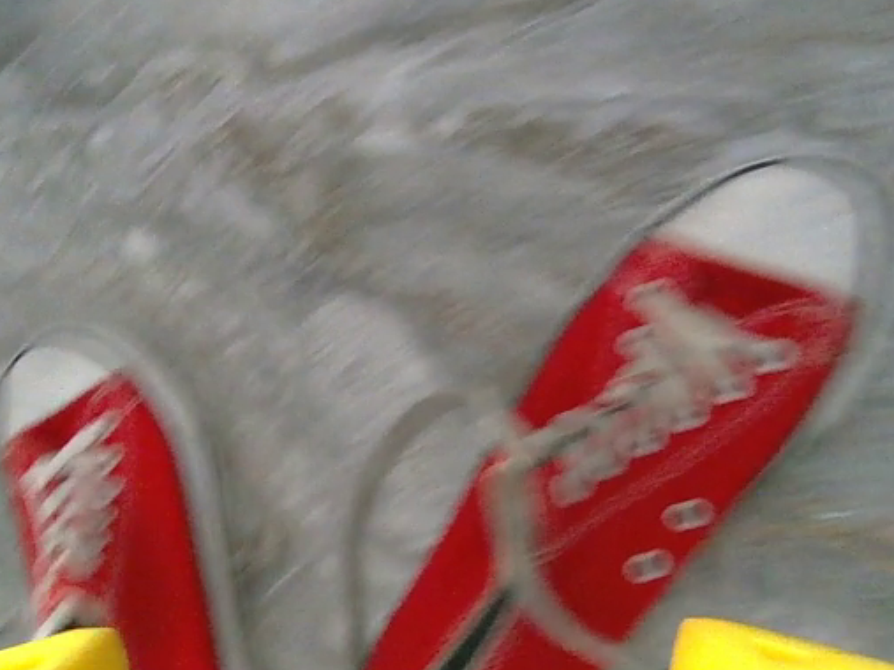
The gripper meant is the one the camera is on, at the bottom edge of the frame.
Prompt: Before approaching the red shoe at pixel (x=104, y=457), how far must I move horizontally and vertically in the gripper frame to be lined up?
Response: Left: 12.0 cm / down: 7.3 cm

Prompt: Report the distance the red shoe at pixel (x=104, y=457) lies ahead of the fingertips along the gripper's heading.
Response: Roughly 18.0 cm

